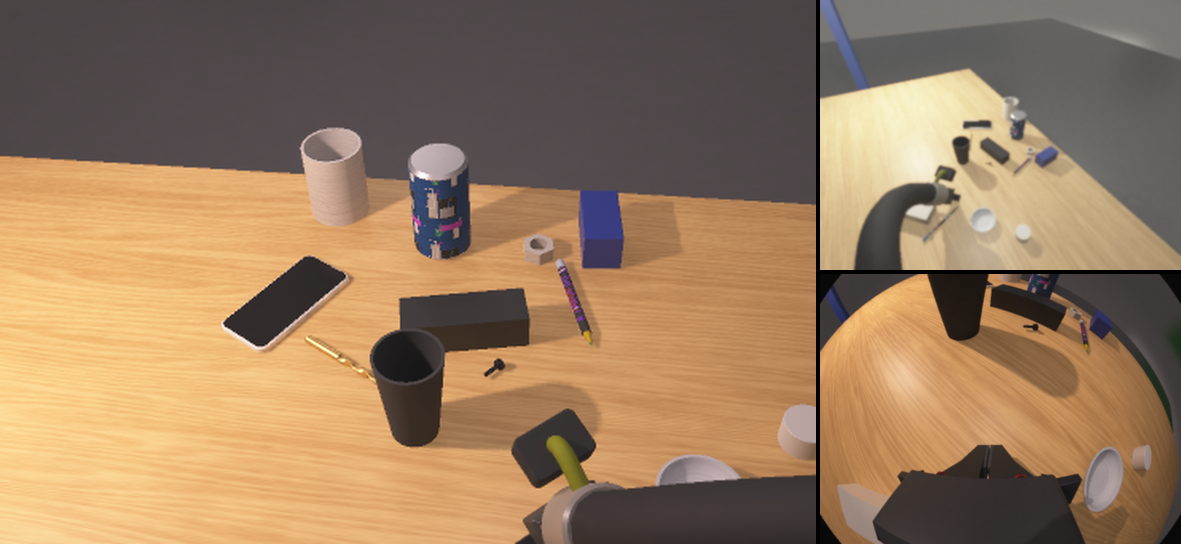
From where the picture was taken, the pen at (1083, 334) is about 187 mm away.
In this image, the depth of the nut at (1074, 314) is roughly 213 mm.
The distance from the camera to the bolt at (1033, 327) is 169 mm.
Measured in 3D, the distance from the nut at (1074, 314) to the block at (1028, 305) is 149 mm.
The distance from the camera to the bowl at (1103, 479) is 106 mm.
Looking through the camera, the cup at (959, 302) is about 93 mm away.
